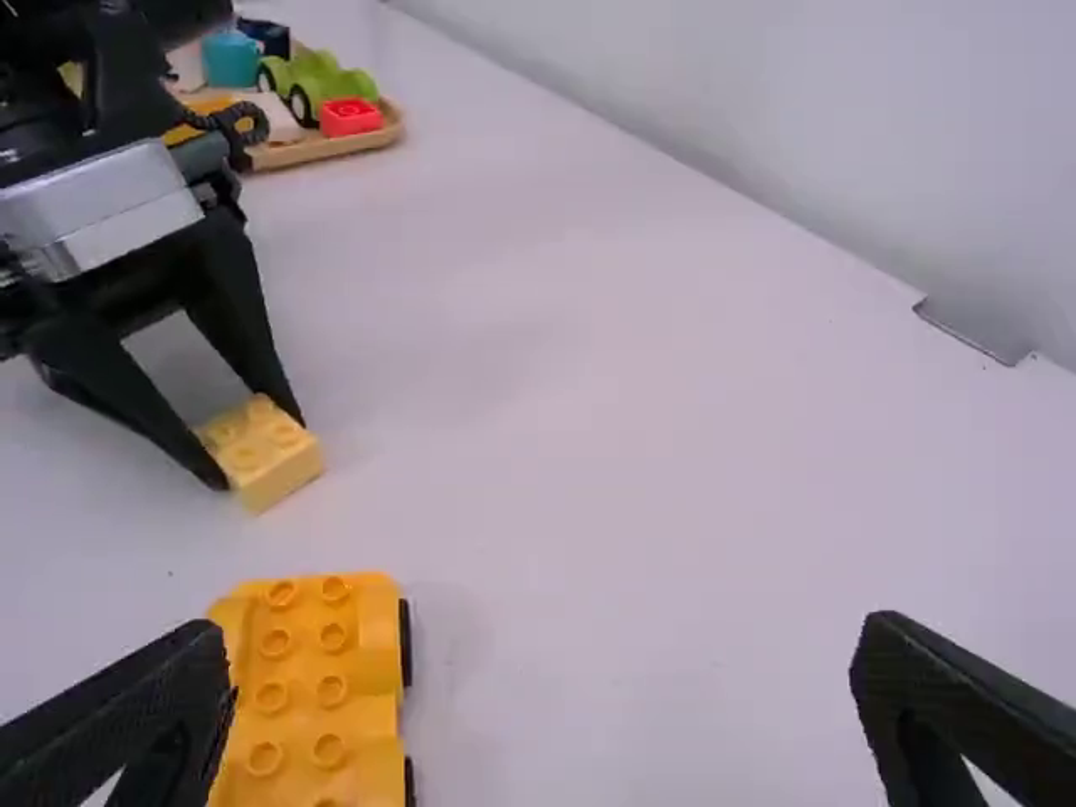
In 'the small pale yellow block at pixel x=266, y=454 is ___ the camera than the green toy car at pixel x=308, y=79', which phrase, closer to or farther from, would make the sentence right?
closer to
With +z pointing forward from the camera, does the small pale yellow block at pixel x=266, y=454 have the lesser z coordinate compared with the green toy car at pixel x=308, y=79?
yes
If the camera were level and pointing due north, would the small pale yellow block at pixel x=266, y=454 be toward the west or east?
west
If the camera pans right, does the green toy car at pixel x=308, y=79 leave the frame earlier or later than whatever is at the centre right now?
earlier
